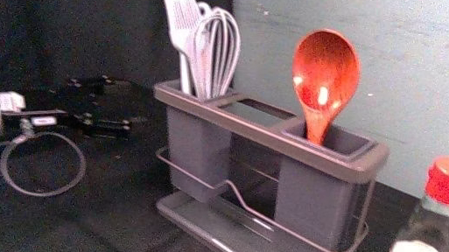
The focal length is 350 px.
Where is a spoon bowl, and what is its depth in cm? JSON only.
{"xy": [326, 68], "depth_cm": 29.5}
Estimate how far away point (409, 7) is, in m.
0.70
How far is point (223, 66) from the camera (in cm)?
34.2
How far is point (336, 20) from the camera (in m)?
0.80
